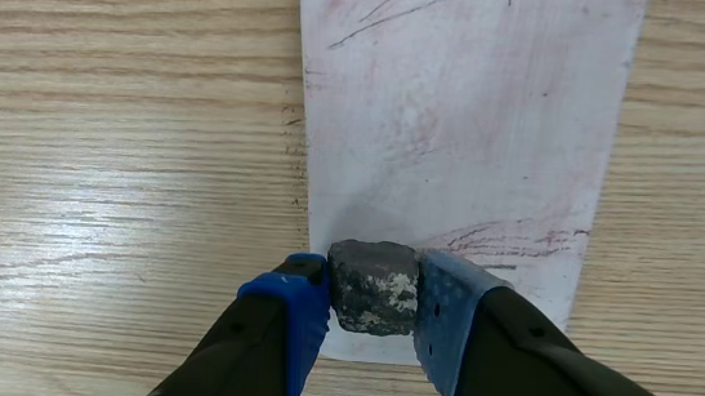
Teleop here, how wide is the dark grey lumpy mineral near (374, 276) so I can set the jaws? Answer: Somewhere near 0.9 in.
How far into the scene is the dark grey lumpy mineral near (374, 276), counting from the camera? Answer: Close to 4.9 in.
